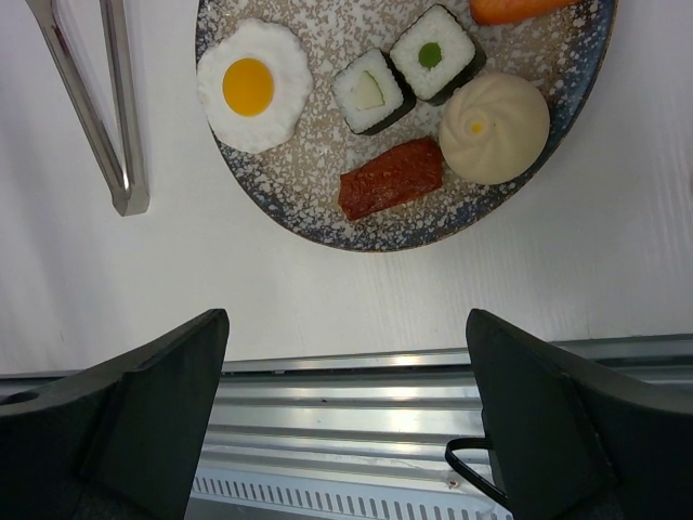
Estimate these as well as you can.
Prompt: Compute the depth of the sausage @ (392, 179) in camera coordinates. Use centimetres. Format: JSON
Response: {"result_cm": 26.9}

Prompt: Let me know the depth of the pale bun @ (495, 128). Use centimetres. Format: JSON
Response: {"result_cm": 21.5}

Prompt: For this image, determine the depth of the fried egg @ (251, 85). Use centimetres. Format: JSON
Response: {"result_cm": 30.2}

Prompt: what is distance of the point at (535, 478) to the camera
Use centimetres. Format: JSON
Response: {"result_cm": 9.5}

Prompt: Is the point at (255, 334) more remote from the camera than the point at (168, 350)? Format: JSON
Response: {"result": true}

